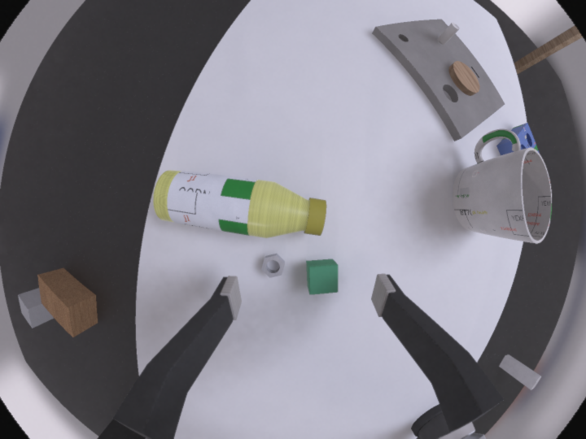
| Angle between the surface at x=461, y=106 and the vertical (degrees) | 90 |
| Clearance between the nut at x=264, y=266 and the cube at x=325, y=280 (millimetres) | 20 |
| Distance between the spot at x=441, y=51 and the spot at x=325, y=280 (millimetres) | 342 |
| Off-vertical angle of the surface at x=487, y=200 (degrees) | 2 |
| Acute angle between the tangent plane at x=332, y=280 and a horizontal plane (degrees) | 0 |
